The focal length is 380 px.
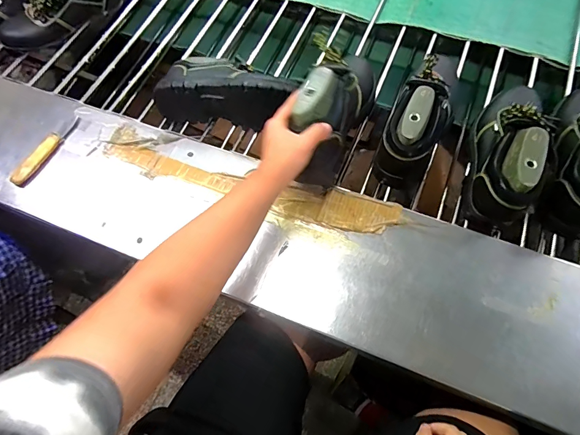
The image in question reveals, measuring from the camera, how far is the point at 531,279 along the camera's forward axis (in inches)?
22.65

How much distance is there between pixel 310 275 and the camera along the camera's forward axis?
59.4 cm

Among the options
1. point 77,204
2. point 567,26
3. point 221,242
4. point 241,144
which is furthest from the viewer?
point 567,26

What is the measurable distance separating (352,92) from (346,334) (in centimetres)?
37.7

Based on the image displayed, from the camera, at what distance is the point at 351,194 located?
637 mm

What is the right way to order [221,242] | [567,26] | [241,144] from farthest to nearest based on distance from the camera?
1. [567,26]
2. [241,144]
3. [221,242]

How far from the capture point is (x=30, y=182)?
0.69 metres

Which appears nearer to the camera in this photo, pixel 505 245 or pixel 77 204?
pixel 505 245

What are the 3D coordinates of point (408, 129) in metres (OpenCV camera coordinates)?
(0.182, -0.136, 0.583)

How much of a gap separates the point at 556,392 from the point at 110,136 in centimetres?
83.5

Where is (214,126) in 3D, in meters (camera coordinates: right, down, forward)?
(-0.152, -0.184, 0.764)

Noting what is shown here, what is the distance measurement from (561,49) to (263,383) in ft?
3.05

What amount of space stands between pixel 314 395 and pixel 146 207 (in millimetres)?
885

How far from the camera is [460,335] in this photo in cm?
55.0

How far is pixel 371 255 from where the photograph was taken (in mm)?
597

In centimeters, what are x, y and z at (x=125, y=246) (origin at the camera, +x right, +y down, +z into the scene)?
(-27.3, 4.8, 62.5)

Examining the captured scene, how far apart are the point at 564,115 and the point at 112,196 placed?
2.737 ft

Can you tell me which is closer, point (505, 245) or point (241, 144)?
point (505, 245)

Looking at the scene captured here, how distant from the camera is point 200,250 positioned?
44.8 centimetres

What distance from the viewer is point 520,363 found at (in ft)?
1.74

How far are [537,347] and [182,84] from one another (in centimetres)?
71.5

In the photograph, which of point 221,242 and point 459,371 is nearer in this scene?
point 221,242

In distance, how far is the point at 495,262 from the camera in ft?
1.92
